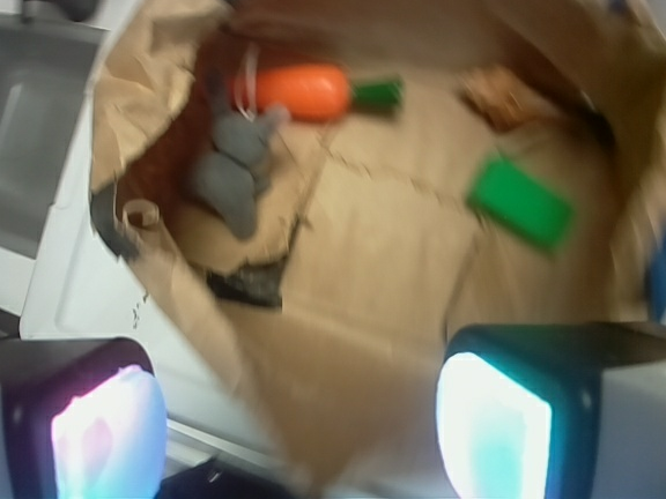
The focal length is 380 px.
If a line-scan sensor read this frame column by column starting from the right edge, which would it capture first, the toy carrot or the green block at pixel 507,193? The green block
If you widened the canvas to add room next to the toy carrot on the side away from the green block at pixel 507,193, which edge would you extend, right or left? Left
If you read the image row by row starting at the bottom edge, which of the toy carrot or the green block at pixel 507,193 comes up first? The green block
